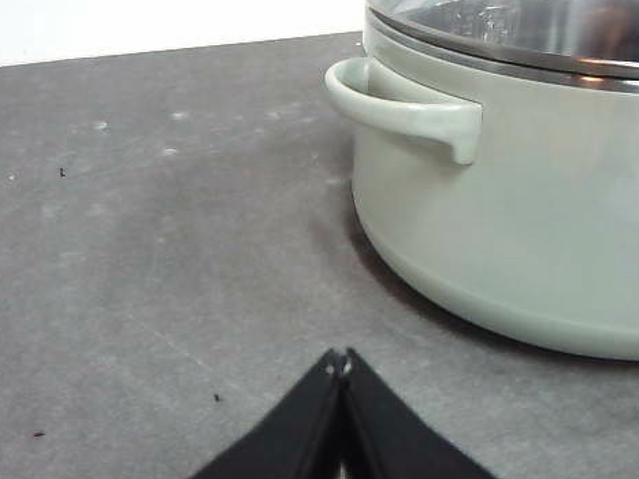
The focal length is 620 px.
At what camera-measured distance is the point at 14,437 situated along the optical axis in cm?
25.9

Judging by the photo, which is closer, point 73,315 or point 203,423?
point 203,423

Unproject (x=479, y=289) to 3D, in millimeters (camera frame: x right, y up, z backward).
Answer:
(70, -22, -270)

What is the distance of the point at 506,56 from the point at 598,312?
4.28 inches

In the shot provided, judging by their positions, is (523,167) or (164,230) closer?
(523,167)

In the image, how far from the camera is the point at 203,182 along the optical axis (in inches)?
17.38

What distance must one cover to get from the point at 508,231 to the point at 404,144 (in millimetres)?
57

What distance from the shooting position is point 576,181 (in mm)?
223

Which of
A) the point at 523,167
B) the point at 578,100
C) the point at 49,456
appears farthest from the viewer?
the point at 49,456

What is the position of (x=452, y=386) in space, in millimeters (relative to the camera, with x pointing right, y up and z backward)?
(59, -66, -274)

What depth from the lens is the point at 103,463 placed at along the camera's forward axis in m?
0.247

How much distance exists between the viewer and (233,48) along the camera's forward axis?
710 mm

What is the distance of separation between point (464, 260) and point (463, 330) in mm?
52

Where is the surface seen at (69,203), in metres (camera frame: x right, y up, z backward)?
(-0.166, 0.024, -0.421)

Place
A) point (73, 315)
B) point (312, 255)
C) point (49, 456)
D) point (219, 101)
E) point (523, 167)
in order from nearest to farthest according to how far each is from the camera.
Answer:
point (523, 167) < point (49, 456) < point (73, 315) < point (312, 255) < point (219, 101)

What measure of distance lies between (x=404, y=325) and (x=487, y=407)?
62mm

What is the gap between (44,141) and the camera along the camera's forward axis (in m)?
0.507

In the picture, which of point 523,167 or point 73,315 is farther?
point 73,315

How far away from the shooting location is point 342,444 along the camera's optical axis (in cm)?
11.5

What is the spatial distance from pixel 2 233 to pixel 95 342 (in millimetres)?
132

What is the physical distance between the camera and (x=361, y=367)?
11.8 cm

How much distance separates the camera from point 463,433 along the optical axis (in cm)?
25.3

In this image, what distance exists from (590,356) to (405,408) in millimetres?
222
